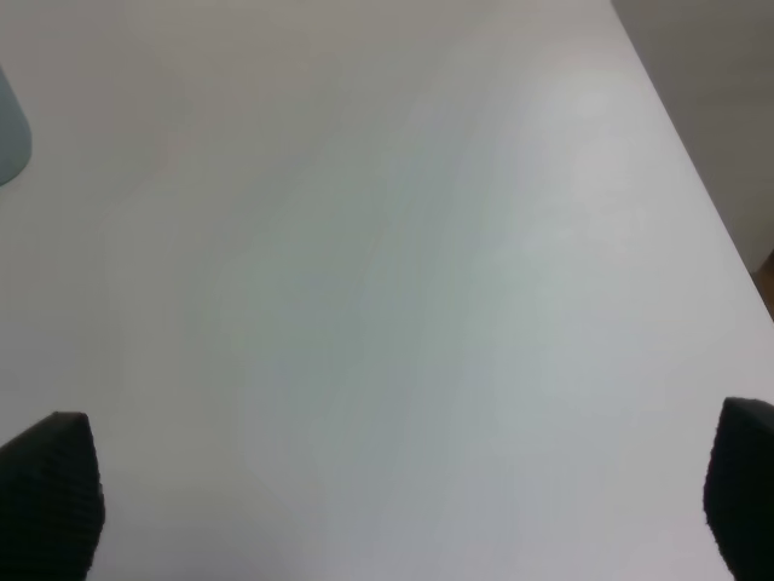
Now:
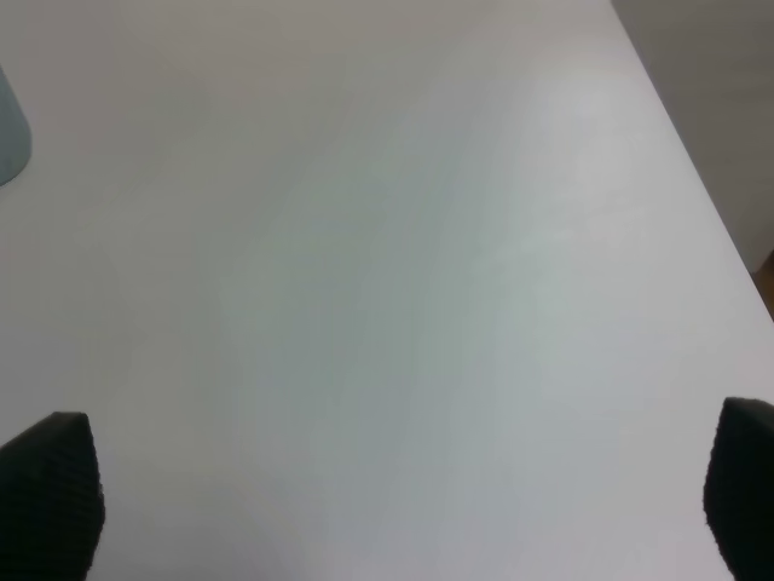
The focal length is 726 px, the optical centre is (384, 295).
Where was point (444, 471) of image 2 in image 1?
[444, 472]
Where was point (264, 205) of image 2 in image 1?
[264, 205]
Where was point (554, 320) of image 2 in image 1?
[554, 320]
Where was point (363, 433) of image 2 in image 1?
[363, 434]
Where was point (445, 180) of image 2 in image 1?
[445, 181]
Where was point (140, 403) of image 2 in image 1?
[140, 404]
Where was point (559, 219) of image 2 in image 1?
[559, 220]
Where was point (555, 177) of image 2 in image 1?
[555, 177]
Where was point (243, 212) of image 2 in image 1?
[243, 212]
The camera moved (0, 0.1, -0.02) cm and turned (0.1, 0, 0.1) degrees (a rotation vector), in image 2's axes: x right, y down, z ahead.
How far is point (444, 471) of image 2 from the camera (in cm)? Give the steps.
Same point in image 1: (444, 472)
Lens distortion: small
Without the rotation = (444, 472) rotated by (-0.1, 0, -0.1) degrees = (444, 473)
Disparity in y = 473 - 471 = 2 px, too small to triangulate
Estimated depth ≈ 34.4 cm
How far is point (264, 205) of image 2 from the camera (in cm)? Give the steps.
Same point in image 1: (264, 205)
Lens distortion: small
Without the rotation = (264, 205) rotated by (-0.1, 0, -0.1) degrees = (264, 206)
Disparity in y = 206 - 205 = 1 px, too small to triangulate
Estimated depth ≈ 44.9 cm
